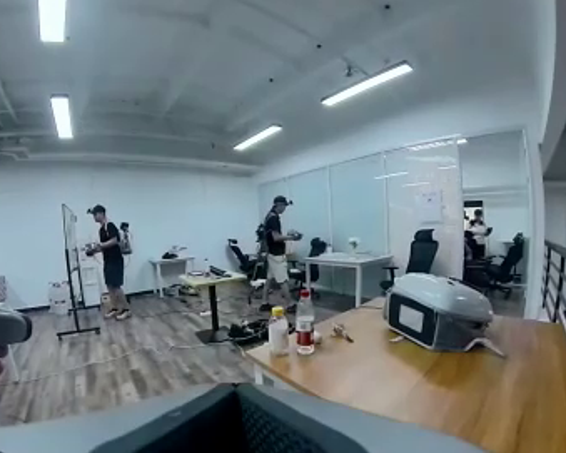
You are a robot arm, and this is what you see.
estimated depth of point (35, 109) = 2.95 m
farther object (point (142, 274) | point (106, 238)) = point (142, 274)
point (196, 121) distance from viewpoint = 5.14 m
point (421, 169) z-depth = 3.62 m
